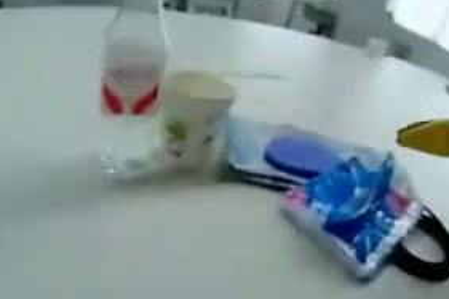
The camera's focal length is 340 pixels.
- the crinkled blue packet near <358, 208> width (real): 10.2 cm.
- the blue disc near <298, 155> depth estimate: 38.7 cm.
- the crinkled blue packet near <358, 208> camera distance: 29.9 cm.
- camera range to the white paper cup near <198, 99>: 28.2 cm.
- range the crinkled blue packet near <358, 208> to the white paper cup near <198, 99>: 17.1 cm.
